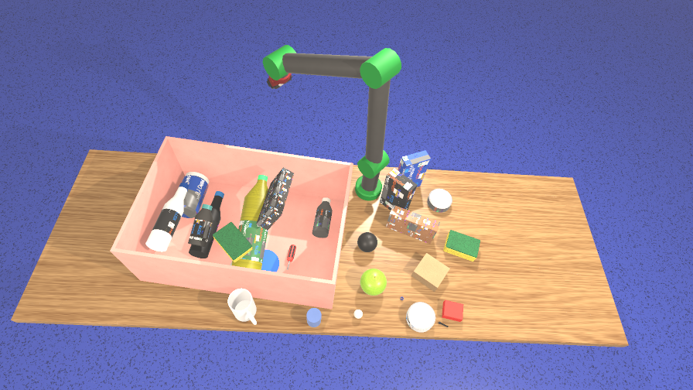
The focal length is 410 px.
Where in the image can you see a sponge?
(462, 245)

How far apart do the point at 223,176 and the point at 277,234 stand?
0.285 meters

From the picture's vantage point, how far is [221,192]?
4.557ft

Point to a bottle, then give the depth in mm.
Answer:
(201, 227), 1222 mm

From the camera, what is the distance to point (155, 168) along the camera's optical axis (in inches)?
48.21

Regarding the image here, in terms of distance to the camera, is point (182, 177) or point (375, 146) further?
point (182, 177)

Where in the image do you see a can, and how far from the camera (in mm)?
(421, 316), 1215 mm

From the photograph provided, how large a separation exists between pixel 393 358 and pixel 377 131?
116.1 centimetres

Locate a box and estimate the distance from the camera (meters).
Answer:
(275,199), 1.136 meters

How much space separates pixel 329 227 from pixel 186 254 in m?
0.467

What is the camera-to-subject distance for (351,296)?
127.0 cm

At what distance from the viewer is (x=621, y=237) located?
2.285m

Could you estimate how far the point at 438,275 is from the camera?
128.4cm

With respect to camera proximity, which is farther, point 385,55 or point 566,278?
point 566,278

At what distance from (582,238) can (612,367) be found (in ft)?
2.961

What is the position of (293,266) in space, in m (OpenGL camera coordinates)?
(-0.171, -0.231, -1.307)

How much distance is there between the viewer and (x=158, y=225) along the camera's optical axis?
119.5 cm

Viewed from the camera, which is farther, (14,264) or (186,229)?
(14,264)

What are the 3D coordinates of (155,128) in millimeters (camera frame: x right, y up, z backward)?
(-1174, 405, -2485)

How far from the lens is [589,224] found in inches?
91.36

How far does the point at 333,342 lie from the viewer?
1882 mm
